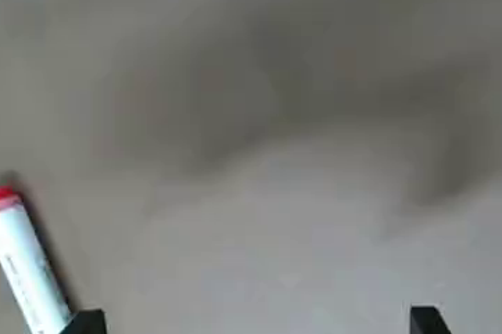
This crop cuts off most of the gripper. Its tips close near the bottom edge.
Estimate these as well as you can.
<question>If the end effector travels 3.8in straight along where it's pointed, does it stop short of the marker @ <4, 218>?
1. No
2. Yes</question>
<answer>1</answer>
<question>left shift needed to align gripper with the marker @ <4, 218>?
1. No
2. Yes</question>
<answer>2</answer>
